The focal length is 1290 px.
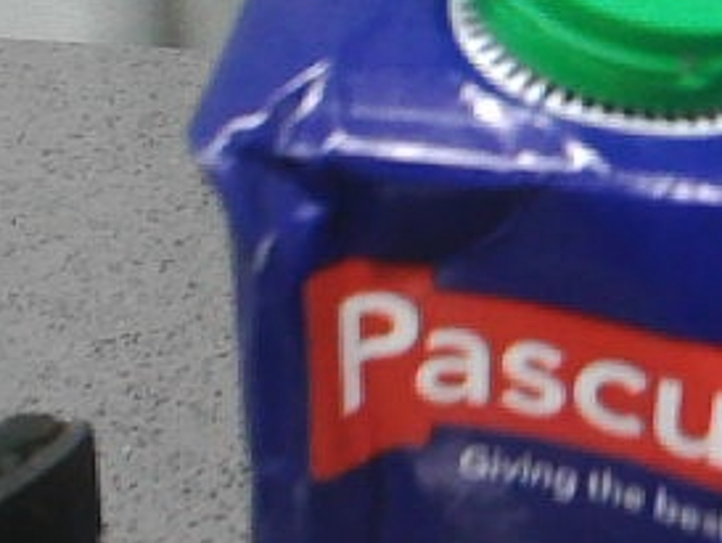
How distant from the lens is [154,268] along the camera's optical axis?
0.421 meters

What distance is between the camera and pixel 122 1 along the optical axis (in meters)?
0.550

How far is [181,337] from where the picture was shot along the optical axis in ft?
1.287

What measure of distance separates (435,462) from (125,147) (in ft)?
1.241

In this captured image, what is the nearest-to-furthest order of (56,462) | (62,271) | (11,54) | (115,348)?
(56,462), (115,348), (62,271), (11,54)

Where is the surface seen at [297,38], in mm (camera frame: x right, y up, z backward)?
(-5, 20, -112)

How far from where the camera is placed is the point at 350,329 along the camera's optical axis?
4.42 inches

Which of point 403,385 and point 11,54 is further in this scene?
point 11,54

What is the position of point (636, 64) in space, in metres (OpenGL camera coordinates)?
(0.022, 0.016, -0.101)

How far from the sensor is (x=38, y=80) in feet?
1.718

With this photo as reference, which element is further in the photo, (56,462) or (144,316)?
(144,316)

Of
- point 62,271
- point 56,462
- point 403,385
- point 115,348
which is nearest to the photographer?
point 56,462

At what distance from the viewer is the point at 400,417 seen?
0.118 m

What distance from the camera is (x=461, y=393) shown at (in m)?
0.116

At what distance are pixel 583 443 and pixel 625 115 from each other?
0.030 metres

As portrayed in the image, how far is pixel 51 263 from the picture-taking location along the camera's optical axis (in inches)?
16.76

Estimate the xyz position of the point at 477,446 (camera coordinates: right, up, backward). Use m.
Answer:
(0.011, -0.016, -0.119)

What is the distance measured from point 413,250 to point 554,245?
0.038 ft

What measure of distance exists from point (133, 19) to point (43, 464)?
48.3 cm

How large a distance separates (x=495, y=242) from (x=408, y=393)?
1.8 centimetres

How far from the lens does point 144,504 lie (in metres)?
0.340

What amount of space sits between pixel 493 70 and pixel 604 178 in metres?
0.014

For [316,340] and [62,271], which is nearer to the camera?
[316,340]
